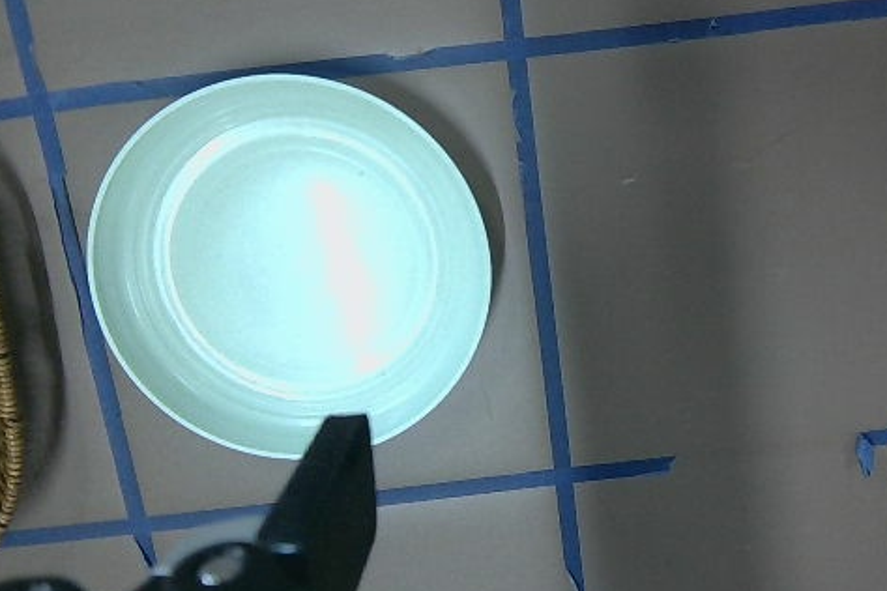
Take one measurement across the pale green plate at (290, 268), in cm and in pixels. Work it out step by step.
Physical size ≈ 19.7 cm
Edges: (94, 297), (483, 228)
Apparent size = √((483 - 94)² + (297 - 228)²) = 395 px
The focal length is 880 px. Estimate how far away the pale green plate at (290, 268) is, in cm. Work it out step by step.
Depth = focal length × physical size / apparent size = 880 × 19.7 / 395 = 43.9 cm
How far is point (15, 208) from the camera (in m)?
0.446
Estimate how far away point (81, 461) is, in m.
0.479
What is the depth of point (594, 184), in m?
0.456
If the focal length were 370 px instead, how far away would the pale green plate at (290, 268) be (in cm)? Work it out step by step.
Depth = focal length × physical size / apparent size = 370 × 19.7 / 395 = 18.5 cm
